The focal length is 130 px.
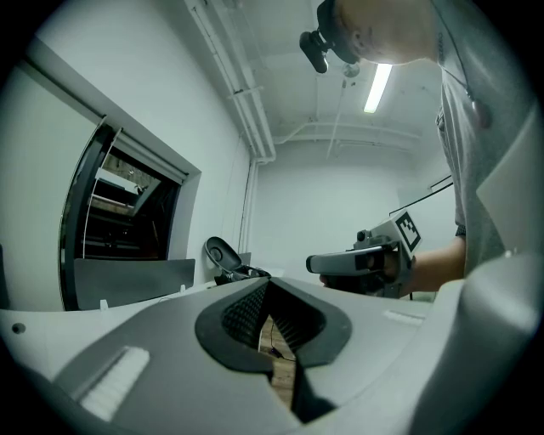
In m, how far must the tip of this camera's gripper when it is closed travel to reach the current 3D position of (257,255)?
2.251

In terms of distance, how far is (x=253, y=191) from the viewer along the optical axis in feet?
7.945

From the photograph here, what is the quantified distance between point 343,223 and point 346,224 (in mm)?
56

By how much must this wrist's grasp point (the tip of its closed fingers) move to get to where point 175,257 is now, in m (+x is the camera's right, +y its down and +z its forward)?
(-0.839, 0.322, 0.843)

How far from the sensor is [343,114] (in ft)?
6.501

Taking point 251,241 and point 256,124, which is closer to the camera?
point 256,124

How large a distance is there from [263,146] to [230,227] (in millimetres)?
1648

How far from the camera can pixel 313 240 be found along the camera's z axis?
2.132m

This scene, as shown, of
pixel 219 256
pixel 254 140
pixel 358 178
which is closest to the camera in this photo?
pixel 219 256

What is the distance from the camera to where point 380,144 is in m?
2.277

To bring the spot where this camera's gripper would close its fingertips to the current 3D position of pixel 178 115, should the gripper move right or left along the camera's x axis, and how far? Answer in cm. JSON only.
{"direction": "left", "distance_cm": 73.0}

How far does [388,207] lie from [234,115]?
315.8 cm

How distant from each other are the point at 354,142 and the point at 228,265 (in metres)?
3.394

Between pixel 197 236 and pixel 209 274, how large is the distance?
0.484 metres

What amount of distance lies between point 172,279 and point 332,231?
2.267 meters

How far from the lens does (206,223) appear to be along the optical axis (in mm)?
1203

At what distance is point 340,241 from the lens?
2.041 m

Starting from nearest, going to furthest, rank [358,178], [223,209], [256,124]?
[223,209] < [256,124] < [358,178]

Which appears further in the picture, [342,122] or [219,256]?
[342,122]

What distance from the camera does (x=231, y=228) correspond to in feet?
5.834

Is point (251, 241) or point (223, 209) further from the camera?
point (251, 241)

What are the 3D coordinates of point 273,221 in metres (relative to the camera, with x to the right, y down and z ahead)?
(0.063, 0.123, 2.342)

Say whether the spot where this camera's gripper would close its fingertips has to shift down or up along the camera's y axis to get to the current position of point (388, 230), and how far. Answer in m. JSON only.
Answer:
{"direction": "up", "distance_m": 0.026}

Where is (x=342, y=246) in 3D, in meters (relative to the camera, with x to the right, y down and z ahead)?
(1.252, 0.559, 2.016)

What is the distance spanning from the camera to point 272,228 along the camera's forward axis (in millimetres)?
2317

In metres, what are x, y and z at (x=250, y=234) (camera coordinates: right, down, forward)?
(-0.347, 0.361, 2.244)

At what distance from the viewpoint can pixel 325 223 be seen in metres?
2.163
